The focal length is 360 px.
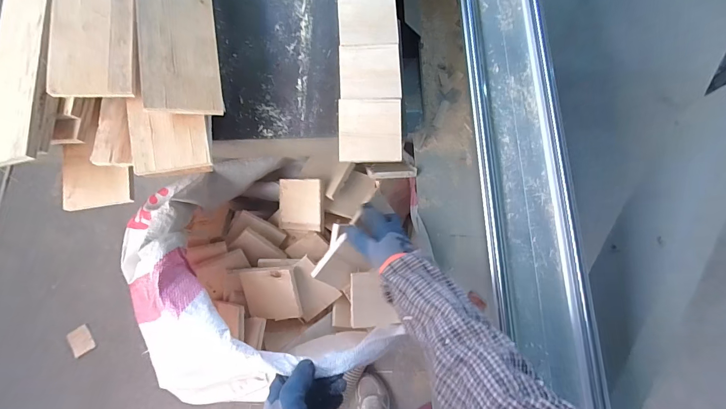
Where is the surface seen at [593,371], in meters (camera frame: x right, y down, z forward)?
(0.339, 0.246, 0.524)

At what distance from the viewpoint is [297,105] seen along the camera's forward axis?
532 mm

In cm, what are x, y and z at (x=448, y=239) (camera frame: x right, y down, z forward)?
(15.5, 6.3, 64.6)

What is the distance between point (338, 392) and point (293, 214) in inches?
11.86

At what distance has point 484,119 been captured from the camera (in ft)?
2.029

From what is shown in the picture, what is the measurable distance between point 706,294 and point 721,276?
84 mm

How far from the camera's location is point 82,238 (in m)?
1.290

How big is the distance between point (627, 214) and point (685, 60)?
0.861 metres

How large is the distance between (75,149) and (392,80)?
1.485ft

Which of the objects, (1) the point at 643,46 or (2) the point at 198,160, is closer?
(2) the point at 198,160

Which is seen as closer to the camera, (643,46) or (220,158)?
(220,158)

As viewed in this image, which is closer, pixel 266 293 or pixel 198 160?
pixel 198 160

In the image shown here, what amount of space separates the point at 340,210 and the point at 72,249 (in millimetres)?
1224

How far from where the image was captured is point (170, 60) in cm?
45.1

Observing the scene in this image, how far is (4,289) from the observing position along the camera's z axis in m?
1.246

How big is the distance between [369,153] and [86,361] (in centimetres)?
147.9

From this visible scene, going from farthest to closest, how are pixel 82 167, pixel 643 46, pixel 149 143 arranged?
1. pixel 643 46
2. pixel 82 167
3. pixel 149 143

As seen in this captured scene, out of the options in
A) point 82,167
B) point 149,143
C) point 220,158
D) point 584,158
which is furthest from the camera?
point 584,158

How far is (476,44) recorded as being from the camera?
0.656m

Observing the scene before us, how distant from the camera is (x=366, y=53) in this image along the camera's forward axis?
1.781ft

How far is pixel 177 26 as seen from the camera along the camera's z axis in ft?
1.528

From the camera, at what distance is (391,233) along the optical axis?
531 millimetres

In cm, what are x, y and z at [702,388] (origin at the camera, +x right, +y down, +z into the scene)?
(110.3, 59.9, 115.9)
